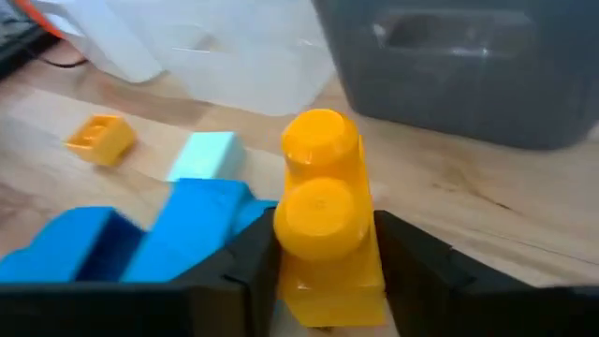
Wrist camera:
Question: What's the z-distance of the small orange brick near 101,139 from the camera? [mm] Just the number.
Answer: 211

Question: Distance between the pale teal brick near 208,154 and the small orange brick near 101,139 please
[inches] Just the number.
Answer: 3.5

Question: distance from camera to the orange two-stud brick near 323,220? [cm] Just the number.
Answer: 7.6

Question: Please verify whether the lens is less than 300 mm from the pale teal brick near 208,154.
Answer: Yes.

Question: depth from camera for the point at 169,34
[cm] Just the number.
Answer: 18.9

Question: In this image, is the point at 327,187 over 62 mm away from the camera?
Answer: Yes.

